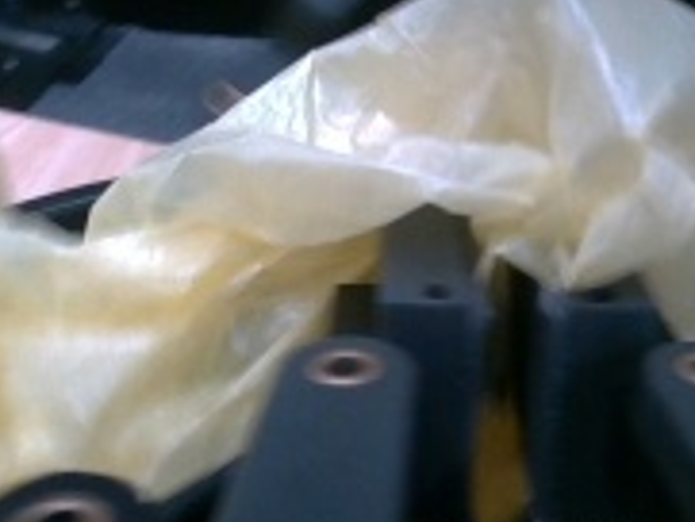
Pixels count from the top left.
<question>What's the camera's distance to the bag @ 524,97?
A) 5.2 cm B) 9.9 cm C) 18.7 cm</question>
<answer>B</answer>
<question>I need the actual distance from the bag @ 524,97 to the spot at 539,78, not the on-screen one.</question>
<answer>0.3 cm</answer>
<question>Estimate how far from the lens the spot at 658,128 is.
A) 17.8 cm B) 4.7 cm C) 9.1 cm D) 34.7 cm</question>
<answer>C</answer>
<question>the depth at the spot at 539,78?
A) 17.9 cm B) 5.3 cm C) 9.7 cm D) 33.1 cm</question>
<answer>C</answer>
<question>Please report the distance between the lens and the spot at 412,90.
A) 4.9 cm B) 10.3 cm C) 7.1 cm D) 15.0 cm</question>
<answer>B</answer>
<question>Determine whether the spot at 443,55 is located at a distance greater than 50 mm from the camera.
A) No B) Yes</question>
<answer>B</answer>
